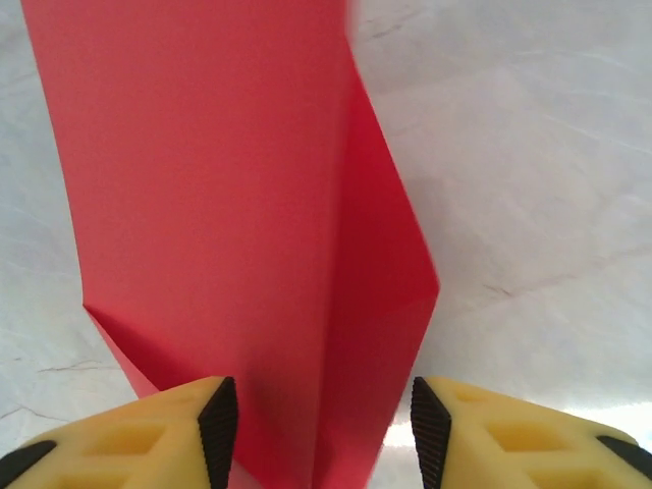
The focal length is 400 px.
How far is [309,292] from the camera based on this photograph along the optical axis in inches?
4.36

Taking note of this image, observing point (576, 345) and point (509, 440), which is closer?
point (509, 440)

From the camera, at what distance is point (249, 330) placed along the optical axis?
114 mm

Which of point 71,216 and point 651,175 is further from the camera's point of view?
point 71,216

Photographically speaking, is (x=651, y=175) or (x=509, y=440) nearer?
(x=509, y=440)

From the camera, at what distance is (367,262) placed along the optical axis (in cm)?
11.1

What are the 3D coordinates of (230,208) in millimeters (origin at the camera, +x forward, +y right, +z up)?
(111, -25, 10)

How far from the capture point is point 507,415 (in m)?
0.070

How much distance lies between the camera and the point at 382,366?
114mm

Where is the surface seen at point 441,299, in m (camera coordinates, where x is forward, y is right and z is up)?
(0.114, 0.034, -0.015)

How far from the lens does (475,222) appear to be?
0.110 m

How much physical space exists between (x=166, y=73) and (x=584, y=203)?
11.9 cm

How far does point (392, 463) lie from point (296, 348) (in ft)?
0.153

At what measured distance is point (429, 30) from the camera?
10.9cm

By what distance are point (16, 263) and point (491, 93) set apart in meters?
0.161

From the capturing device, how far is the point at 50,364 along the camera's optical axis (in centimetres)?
13.8

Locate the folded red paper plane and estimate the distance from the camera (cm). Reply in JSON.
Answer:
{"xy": [225, 204], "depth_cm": 11.2}
